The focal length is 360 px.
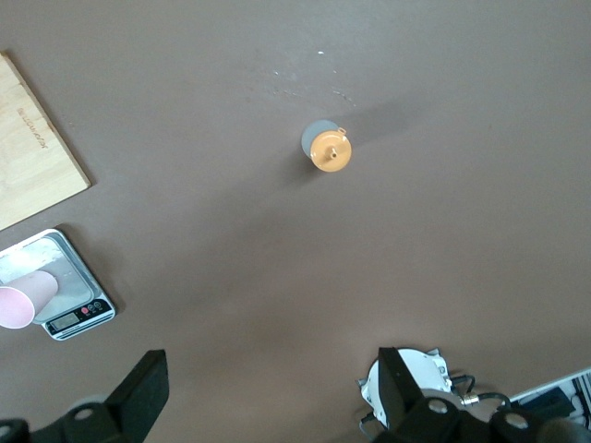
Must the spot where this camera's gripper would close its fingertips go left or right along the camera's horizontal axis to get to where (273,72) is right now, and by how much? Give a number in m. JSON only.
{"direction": "left", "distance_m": 0.028}

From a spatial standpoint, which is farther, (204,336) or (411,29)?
(204,336)

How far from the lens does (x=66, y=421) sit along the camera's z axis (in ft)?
0.330

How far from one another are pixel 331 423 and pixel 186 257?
50.3 centimetres

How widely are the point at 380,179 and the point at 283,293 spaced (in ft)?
0.937

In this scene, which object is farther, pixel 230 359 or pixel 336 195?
pixel 230 359

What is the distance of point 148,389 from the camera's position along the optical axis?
5.06 inches

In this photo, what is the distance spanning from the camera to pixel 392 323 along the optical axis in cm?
72.7

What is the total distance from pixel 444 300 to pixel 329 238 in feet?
0.886

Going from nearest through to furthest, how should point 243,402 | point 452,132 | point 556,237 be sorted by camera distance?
point 452,132
point 556,237
point 243,402

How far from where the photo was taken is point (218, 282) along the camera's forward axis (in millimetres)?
695

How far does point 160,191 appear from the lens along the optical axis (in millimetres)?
639

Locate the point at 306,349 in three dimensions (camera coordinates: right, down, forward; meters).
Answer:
(0.018, 0.264, 0.745)

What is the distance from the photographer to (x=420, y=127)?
60.9cm

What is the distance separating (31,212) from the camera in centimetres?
63.3

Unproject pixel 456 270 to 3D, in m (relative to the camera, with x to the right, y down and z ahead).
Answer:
(0.309, 0.093, 0.692)

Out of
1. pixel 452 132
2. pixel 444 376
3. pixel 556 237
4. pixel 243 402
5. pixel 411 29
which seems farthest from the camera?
pixel 243 402

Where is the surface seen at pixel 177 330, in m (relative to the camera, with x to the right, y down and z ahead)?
(-0.245, 0.221, 0.729)

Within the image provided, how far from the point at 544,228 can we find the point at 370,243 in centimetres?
32.9

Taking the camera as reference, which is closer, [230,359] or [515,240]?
[515,240]

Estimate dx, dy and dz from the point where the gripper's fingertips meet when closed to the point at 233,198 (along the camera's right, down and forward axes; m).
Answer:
(-0.105, -0.103, 0.480)

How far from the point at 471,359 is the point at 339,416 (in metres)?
0.316

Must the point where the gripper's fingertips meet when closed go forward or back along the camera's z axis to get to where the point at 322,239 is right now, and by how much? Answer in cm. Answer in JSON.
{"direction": "forward", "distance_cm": 50.6}

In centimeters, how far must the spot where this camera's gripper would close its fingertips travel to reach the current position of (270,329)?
58.8

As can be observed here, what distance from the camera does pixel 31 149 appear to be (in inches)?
23.55

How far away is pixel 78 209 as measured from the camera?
648 millimetres

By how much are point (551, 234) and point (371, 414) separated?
533 mm
